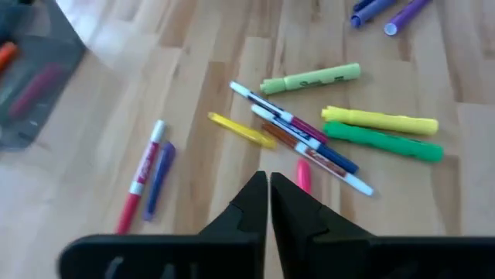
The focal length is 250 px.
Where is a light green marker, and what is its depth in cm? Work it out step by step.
Location: (348, 72)
Edge pixels: (260, 88), (359, 70)
Size in the image = √((359 − 260)² + (88 − 70)²) = 101 px
True size ≈ 12.2 cm
Distance = focal length × true size / size in the image = 250 × 12.2 / 101 = 30.2 cm
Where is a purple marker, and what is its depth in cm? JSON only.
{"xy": [410, 12], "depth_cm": 34.1}
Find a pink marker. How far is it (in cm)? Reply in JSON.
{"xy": [303, 166], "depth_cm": 26.9}
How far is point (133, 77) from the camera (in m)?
0.337
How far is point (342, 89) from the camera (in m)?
0.310
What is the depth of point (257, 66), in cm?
33.3
